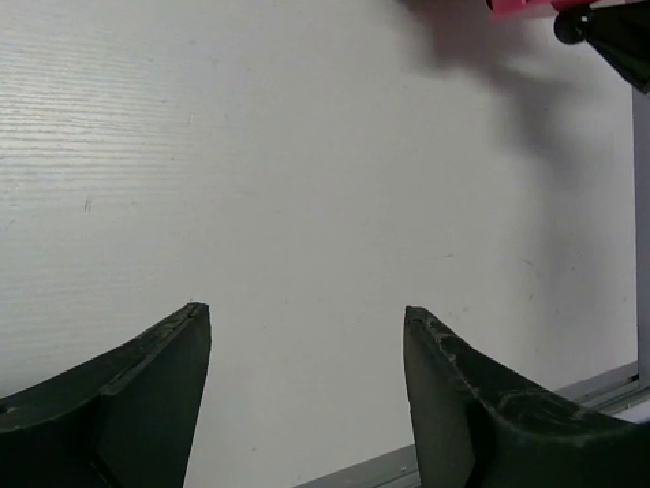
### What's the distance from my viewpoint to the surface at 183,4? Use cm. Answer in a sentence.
The z-distance from the camera to the surface at 183,4 is 33.5 cm.

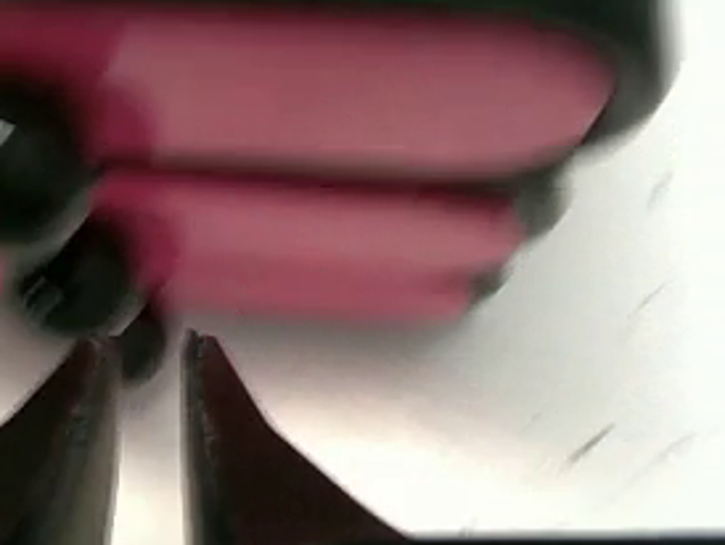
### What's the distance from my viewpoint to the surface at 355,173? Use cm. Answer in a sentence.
The z-distance from the camera to the surface at 355,173 is 18.1 cm.

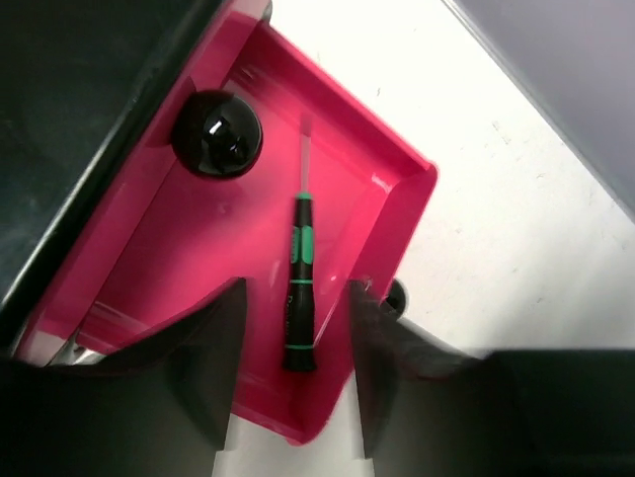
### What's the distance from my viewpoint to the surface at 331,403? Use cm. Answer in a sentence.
The z-distance from the camera to the surface at 331,403 is 19.1 cm.

